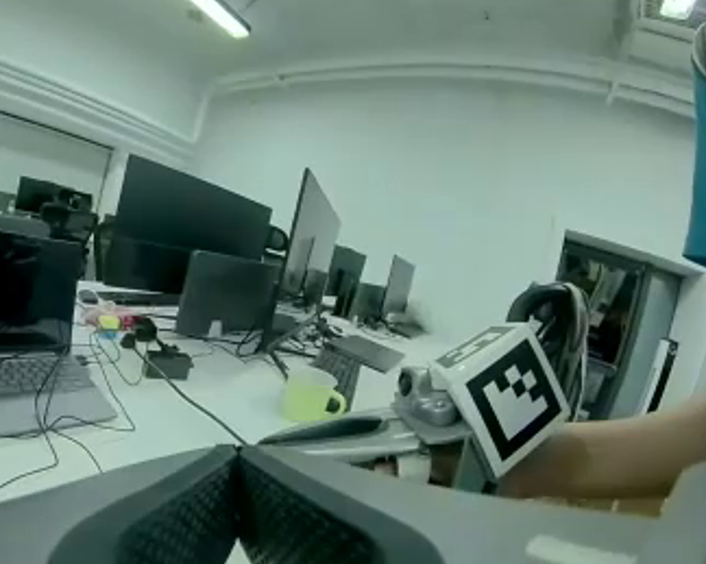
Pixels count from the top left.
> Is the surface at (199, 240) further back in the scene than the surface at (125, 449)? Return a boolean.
True
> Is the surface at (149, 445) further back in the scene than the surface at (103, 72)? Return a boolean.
False
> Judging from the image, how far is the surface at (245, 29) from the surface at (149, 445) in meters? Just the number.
2.98
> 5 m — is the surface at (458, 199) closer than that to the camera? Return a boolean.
True
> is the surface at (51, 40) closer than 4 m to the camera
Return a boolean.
True
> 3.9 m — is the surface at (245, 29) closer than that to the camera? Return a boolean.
True
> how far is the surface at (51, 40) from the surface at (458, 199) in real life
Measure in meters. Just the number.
3.68
